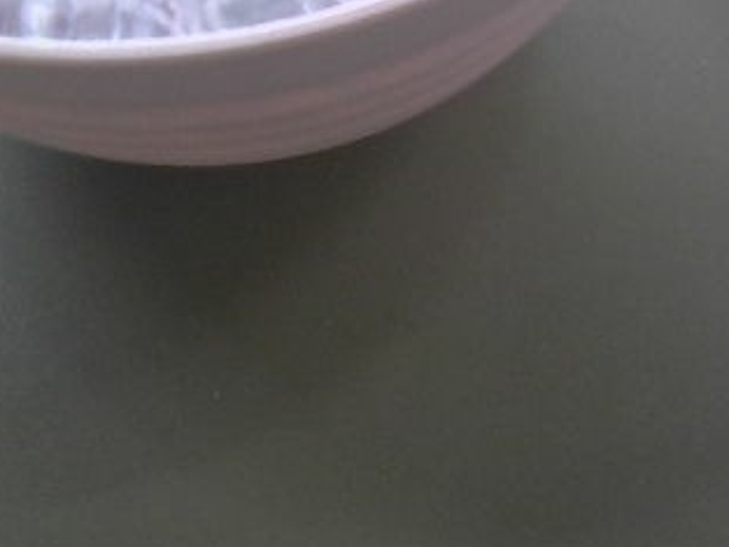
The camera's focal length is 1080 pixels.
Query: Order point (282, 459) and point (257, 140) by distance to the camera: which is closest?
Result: I'd say point (257, 140).
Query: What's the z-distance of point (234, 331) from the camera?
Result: I'd estimate 24.1 cm.
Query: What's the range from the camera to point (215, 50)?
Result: I'd say 15.1 cm.
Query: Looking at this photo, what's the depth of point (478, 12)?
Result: The depth is 17.1 cm.
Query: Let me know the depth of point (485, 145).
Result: 25.9 cm, roughly.
